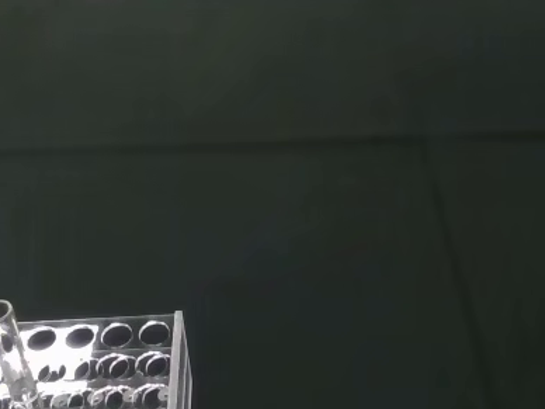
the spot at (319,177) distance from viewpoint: 30 in
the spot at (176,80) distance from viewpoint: 34 in
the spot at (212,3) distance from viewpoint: 39 in
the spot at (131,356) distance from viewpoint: 21 in
